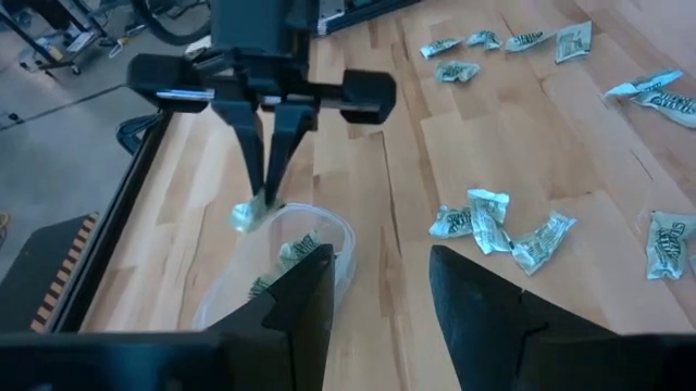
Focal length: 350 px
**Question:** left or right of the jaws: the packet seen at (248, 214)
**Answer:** left

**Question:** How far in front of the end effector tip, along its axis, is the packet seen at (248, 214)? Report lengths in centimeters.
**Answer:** ~13.2 centimeters

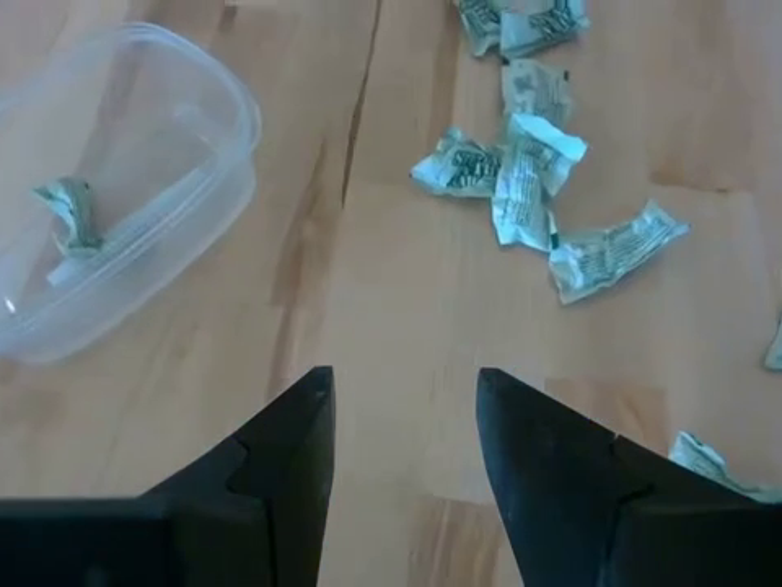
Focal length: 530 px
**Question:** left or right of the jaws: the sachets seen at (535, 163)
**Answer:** right

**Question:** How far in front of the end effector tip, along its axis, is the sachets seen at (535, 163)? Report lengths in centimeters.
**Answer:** ~12.6 centimeters

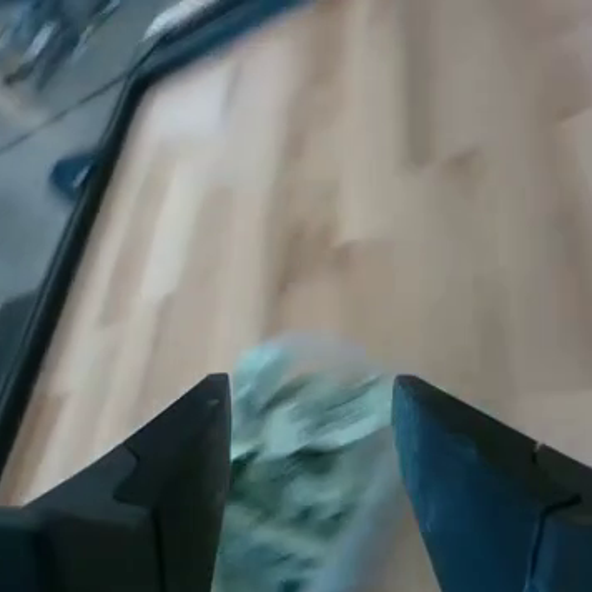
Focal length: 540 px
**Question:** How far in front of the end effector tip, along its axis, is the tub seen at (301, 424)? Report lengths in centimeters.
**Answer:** ~9.0 centimeters

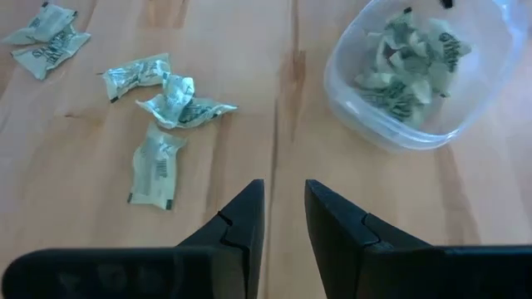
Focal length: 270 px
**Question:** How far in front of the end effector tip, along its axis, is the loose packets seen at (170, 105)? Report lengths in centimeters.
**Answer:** ~9.7 centimeters

